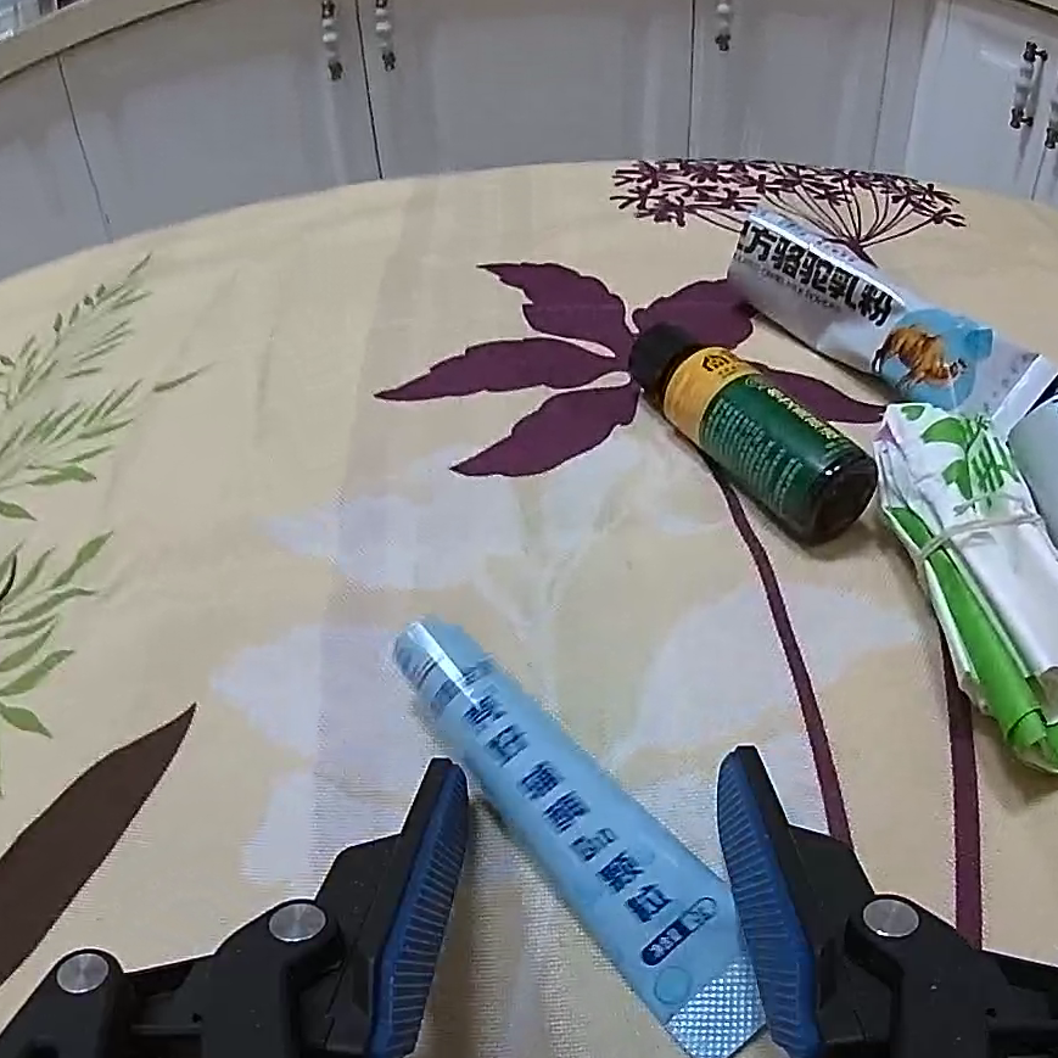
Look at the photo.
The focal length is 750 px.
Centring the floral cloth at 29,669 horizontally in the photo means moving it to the right.
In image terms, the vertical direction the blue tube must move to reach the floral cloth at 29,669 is up.
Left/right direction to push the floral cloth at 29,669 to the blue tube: right.
